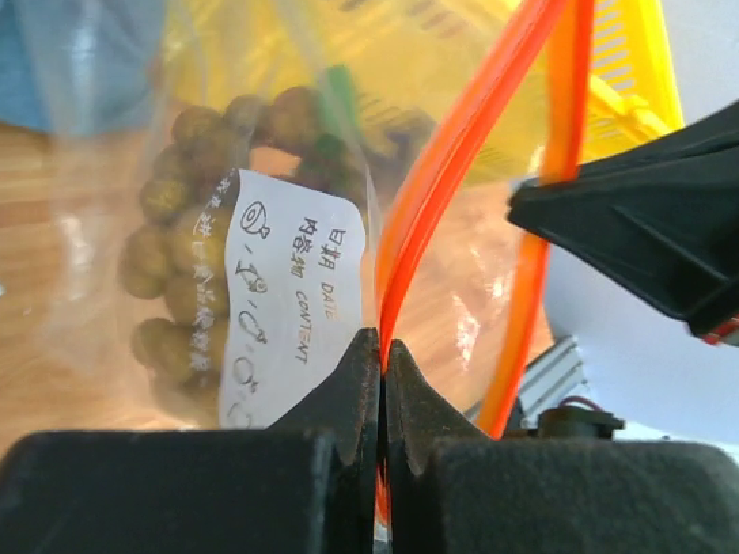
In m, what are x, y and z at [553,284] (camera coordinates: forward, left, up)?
(0.799, -0.280, -0.011)

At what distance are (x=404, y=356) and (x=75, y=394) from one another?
10.23 inches

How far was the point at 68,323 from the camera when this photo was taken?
0.313 meters

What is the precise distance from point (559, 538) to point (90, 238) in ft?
1.162

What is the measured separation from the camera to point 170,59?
0.341 metres

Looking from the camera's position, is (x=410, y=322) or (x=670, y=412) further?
(x=670, y=412)

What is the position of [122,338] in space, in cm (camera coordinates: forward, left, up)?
(33.3, 15.3, -3.9)

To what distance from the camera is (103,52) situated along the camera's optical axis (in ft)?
1.030

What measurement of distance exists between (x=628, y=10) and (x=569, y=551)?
0.642 metres

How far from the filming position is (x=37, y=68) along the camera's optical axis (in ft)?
0.979

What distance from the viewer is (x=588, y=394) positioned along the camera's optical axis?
80.6 cm

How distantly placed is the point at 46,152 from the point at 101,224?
51 mm

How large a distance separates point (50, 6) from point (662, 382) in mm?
794

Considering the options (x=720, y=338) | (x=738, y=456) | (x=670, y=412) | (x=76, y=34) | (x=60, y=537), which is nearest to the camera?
(x=60, y=537)

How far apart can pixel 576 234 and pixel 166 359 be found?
25.4cm

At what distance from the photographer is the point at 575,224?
0.626 ft

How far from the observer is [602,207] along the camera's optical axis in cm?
18.4

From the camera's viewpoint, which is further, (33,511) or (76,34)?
(76,34)

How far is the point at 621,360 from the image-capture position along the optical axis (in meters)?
0.768

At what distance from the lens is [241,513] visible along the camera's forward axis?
0.103 ft

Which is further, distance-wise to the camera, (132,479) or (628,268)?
(628,268)

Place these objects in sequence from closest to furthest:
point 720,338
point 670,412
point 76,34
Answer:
1. point 720,338
2. point 76,34
3. point 670,412

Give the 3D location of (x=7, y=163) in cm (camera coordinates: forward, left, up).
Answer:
(30.6, 20.7, 6.5)
